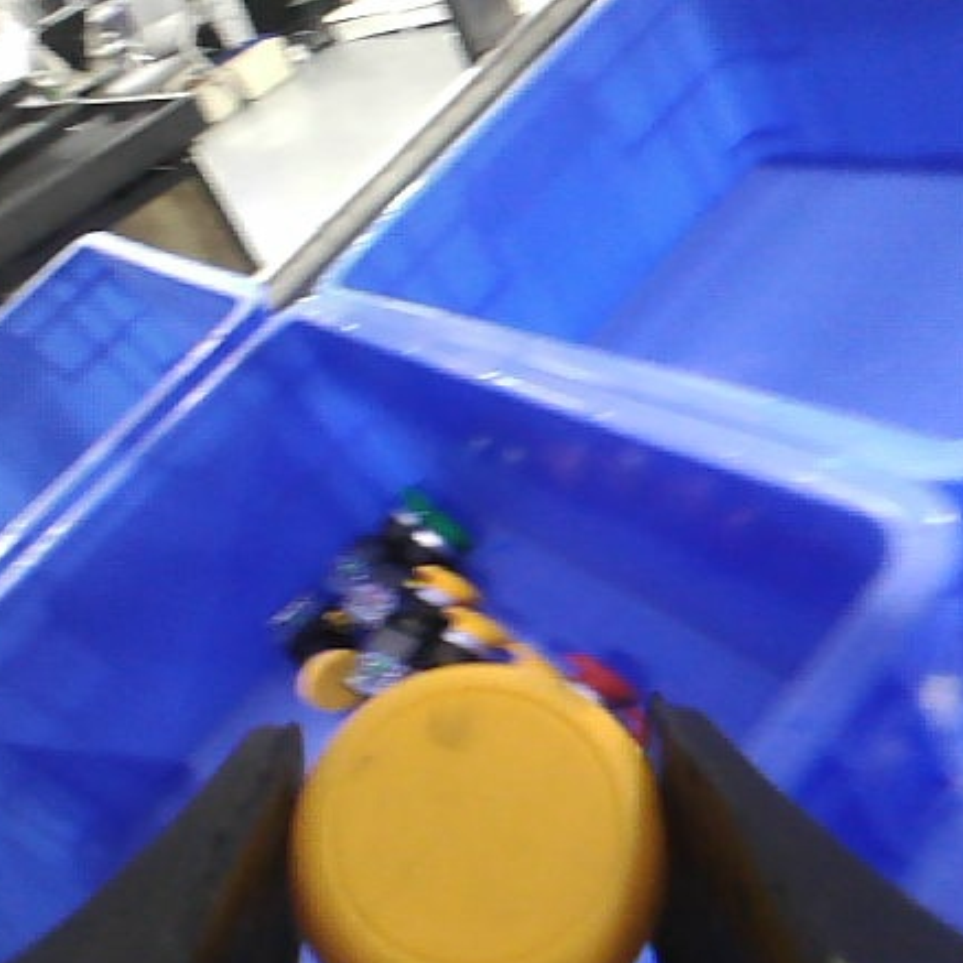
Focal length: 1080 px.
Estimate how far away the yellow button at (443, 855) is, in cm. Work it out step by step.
Actual span ≈ 3.5 cm
Opposite edges: (294, 855), (662, 855)
Span in pixels = 662 - 294 = 368 px
Depth = focal length × actual span / span in pixels = 1080 × 3.5 / 368 = 10.3 cm
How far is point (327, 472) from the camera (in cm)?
63.9
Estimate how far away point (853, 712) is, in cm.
26.2
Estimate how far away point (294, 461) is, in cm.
62.6
